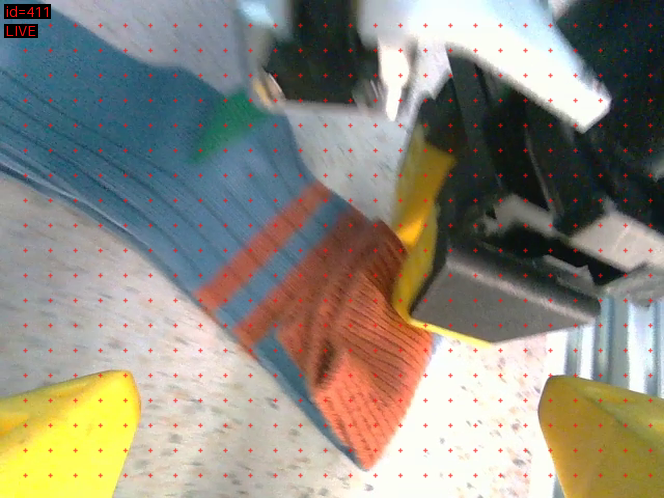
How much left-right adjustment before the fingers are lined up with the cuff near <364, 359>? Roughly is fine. right 1 centimetre
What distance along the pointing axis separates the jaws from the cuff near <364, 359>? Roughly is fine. 4 centimetres
